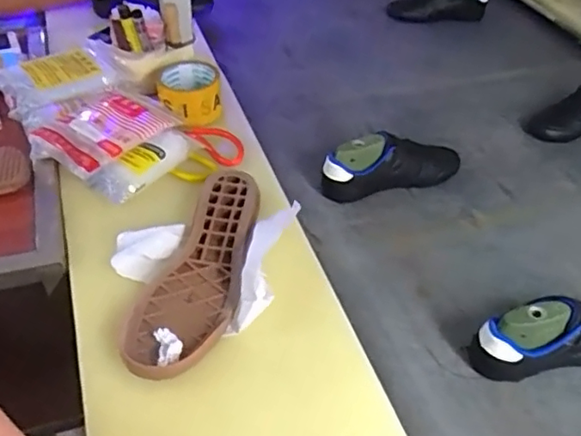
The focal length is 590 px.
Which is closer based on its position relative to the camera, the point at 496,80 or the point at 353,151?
the point at 353,151

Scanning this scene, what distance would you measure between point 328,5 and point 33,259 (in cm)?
89.1

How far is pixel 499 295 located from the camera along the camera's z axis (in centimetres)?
71.3

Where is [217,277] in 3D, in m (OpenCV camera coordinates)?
(-0.078, 0.064, 0.633)

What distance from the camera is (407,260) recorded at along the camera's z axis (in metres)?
0.760

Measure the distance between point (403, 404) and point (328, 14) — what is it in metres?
0.908

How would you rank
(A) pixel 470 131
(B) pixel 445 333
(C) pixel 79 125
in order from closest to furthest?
(B) pixel 445 333 → (C) pixel 79 125 → (A) pixel 470 131

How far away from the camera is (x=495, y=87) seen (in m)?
1.064

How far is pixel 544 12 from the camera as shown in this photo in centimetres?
128.7

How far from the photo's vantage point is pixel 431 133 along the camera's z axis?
0.945 m

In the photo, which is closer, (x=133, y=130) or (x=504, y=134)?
(x=133, y=130)

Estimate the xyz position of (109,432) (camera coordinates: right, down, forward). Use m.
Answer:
(-0.158, 0.188, 0.513)

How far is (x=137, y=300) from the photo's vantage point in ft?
1.996

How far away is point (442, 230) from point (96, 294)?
459mm

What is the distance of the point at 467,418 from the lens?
1.975 ft

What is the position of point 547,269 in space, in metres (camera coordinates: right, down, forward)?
(0.327, 0.066, 0.746)

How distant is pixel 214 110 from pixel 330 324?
388 millimetres

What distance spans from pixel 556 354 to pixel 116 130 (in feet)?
1.913

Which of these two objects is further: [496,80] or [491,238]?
[496,80]

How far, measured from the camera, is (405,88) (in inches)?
41.44

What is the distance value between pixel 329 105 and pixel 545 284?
452 millimetres

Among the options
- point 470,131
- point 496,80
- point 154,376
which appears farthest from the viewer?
point 496,80

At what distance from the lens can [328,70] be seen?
1080 mm
